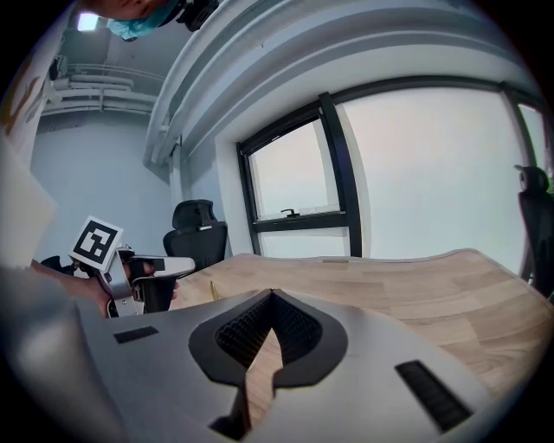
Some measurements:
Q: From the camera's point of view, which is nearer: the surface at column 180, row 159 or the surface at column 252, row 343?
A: The surface at column 252, row 343
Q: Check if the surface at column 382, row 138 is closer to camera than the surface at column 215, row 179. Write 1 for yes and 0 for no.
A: 1
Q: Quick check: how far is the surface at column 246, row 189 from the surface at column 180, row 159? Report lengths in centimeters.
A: 92.5 centimeters
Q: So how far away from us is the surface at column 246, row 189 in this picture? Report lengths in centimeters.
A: 122.1 centimeters
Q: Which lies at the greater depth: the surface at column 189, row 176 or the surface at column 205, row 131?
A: The surface at column 189, row 176
